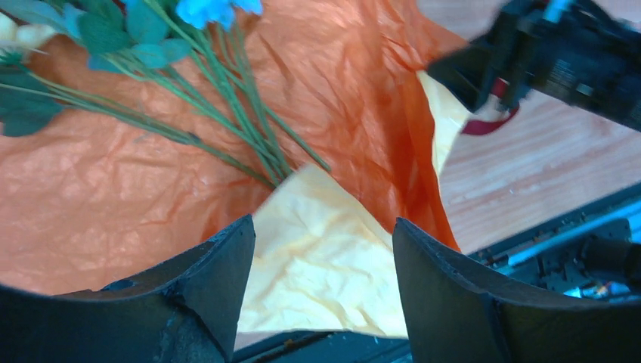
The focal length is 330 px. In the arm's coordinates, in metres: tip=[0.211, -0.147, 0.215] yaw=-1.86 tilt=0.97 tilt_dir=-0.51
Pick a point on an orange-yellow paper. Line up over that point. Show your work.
Orange-yellow paper: pixel (116, 196)
Going straight down, the gripper lands at: (282, 213)
Error right in the picture ≈ -0.136 m
Error up in the picture ≈ 0.013 m
Picture right, in the arm's axes = (cos(yaw), sin(yaw)) = (cos(-1.86), sin(-1.86)) = (-0.285, -0.958)
Picture up, in the arm's axes = (-sin(yaw), cos(yaw)) = (0.958, -0.285)
Move = error right × picture right + error up × picture up = -0.136 × (-0.285, -0.958) + 0.013 × (0.958, -0.285) = (0.051, 0.127) m
Goal = tip + move = (0.211, -0.147) + (0.051, 0.127) = (0.262, -0.020) m
Length of the move = √(0.051² + 0.127²) = 0.137 m
Already lined up (within 0.02 m)? 0.137 ≥ 0.02, so no
